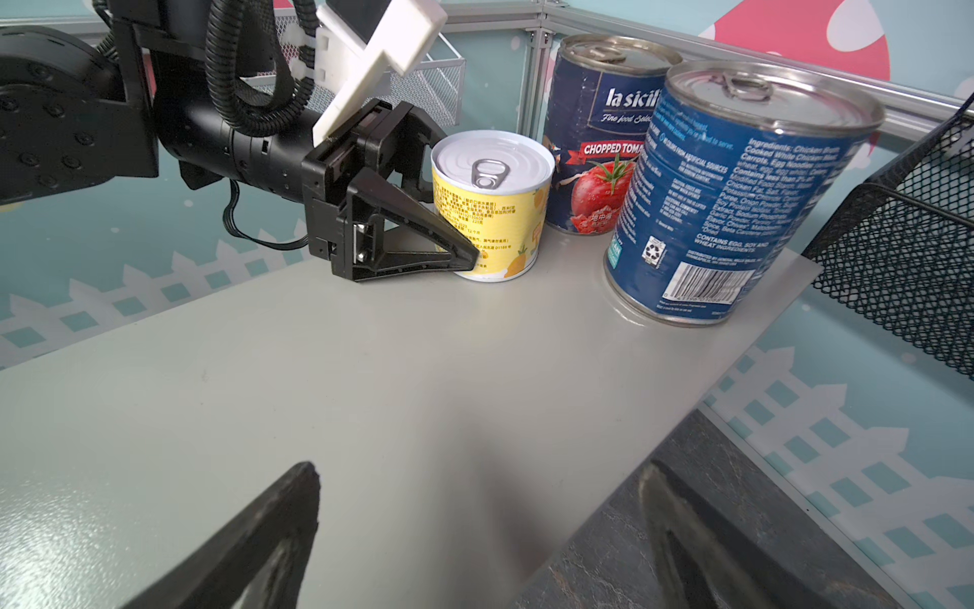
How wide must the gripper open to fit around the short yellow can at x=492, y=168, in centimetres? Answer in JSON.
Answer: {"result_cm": 6.5}
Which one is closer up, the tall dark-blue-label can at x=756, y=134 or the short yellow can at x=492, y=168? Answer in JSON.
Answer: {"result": "tall dark-blue-label can"}
